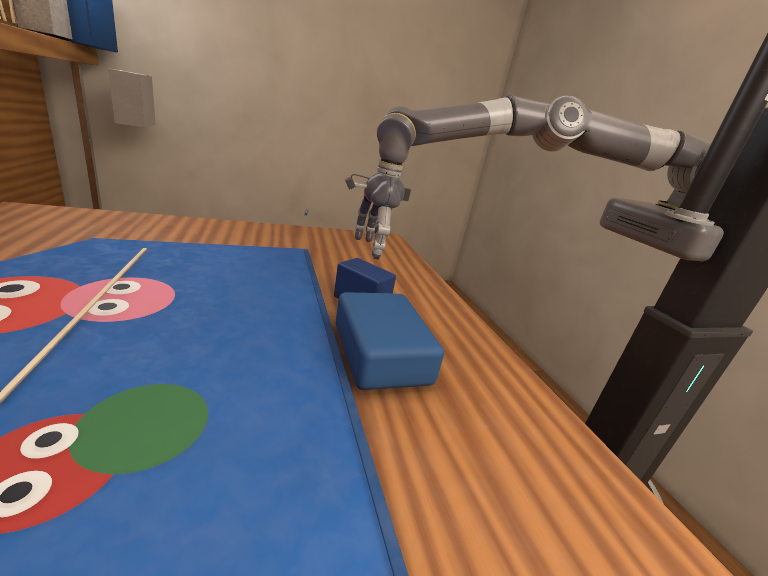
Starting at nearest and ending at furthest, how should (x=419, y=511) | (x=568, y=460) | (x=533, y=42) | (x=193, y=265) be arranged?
(x=419, y=511), (x=568, y=460), (x=193, y=265), (x=533, y=42)

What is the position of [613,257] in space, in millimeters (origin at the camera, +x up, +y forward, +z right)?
(154, 1865, 1158)

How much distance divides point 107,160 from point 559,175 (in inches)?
107.54

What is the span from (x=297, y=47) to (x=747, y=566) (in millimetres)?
3222

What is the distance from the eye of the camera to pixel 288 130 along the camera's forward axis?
2.454 m

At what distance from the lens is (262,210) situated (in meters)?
2.635

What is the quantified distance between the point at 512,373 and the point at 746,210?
0.587 meters

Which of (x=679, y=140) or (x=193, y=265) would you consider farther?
(x=193, y=265)

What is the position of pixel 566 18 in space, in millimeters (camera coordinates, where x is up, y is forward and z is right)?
(1600, 2196, 1083)

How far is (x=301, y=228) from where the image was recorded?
1614mm

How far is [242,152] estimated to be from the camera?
243.4cm

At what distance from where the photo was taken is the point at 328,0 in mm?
2203

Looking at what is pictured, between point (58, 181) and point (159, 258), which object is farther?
point (58, 181)

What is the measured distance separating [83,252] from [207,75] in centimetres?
164.9

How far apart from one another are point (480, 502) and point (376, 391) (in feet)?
0.891

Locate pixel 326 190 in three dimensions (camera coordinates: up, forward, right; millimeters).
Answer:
(712, 2701, -420)

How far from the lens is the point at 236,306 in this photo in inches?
36.52

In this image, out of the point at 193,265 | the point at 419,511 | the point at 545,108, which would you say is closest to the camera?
the point at 419,511

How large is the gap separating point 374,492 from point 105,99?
8.607 feet

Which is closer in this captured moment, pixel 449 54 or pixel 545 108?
pixel 545 108

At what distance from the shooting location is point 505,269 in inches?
105.00

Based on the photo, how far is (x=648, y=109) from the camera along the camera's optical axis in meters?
1.718

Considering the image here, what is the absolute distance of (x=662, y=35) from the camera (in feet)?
5.469
